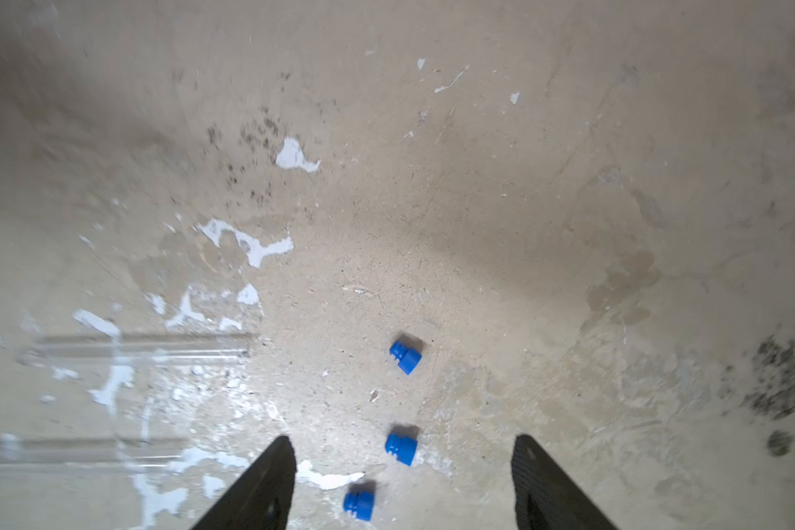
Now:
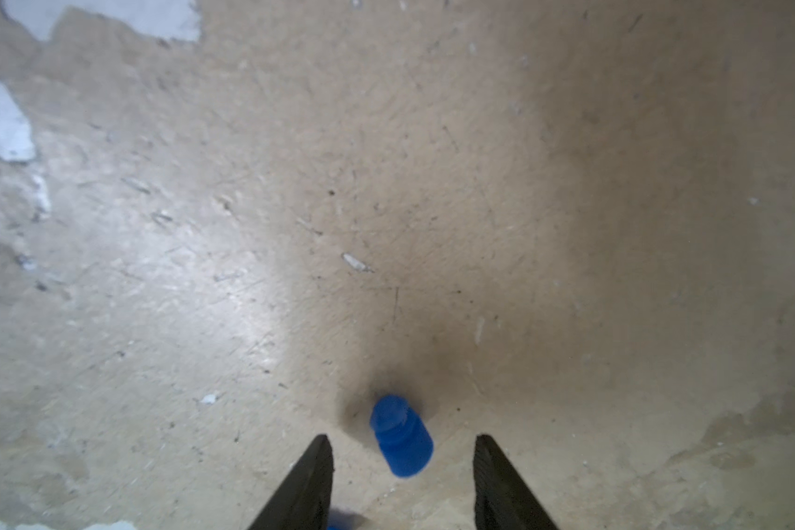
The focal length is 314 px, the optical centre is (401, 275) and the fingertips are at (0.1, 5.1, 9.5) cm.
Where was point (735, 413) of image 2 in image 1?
[596, 286]
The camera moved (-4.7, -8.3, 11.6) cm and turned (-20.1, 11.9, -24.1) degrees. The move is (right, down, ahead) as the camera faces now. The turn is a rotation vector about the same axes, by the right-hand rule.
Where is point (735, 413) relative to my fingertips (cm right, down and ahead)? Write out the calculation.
Match in image 1: (596, 286)
Lens distortion: small
Corrected for the turn = (596, 286) rotated by (20.1, -11.9, 24.1) degrees = (520, 241)
Parallax in x = 520 - 735 = -215 px
Pixels from centre = 520 - 401 = 119 px
Depth = (focal length * move right - pixels from centre * move ahead) / parallax = (314 * (-4.7) - 119 * 11.6) / (-215) = (-1475.8 - 1380.4) / (-215) = -2856.2 / (-215) = 13.3 cm
Right of the camera: about 14.2 cm
Down from the camera: about 5.5 cm
From the fingertips = (right, down, depth) - fingertips = (14.2, 5.5, 13.3) - (0.1, 5.1, 9.5) = (14.1, 0.4, 3.8) cm
Between the fingers? no
